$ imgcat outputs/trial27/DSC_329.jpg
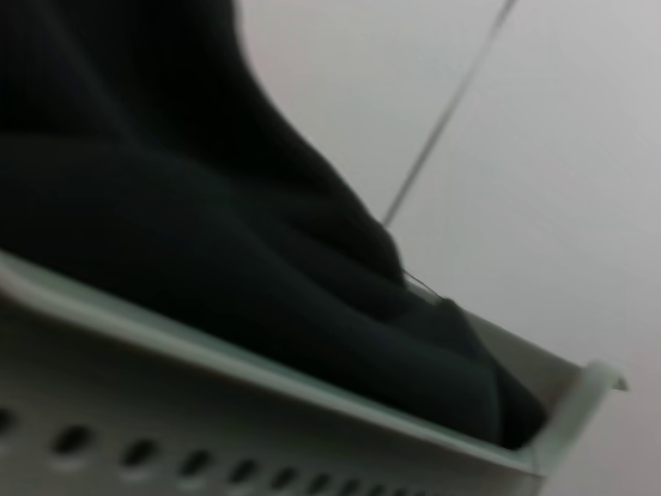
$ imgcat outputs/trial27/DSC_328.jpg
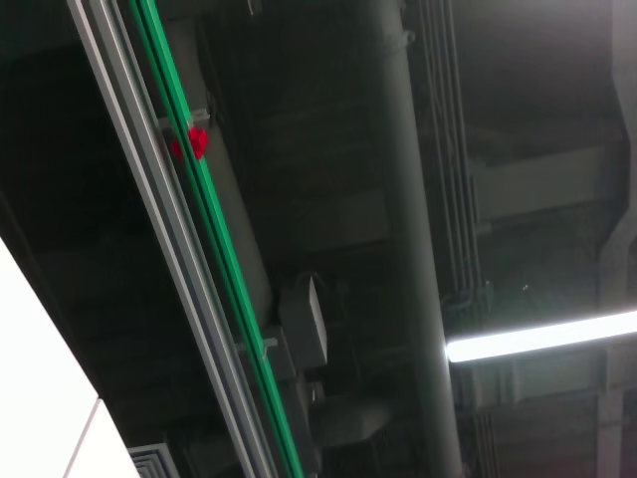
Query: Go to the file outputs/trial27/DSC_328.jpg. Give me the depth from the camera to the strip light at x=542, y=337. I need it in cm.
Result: ~262.1 centimetres
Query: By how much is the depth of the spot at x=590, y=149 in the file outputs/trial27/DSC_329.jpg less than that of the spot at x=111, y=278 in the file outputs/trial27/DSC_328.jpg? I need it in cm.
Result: 249.8 centimetres
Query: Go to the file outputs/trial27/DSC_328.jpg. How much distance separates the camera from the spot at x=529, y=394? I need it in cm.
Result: ~286.1 centimetres
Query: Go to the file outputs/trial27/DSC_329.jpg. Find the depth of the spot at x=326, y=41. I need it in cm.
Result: ~46.1 centimetres
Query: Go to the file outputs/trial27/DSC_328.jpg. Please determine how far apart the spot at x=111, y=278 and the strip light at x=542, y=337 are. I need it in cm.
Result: ~202.2 centimetres
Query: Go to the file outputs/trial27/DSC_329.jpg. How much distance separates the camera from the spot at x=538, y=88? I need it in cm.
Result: ~48.8 centimetres
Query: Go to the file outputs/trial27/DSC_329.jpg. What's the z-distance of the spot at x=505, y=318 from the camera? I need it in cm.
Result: ~50.3 centimetres
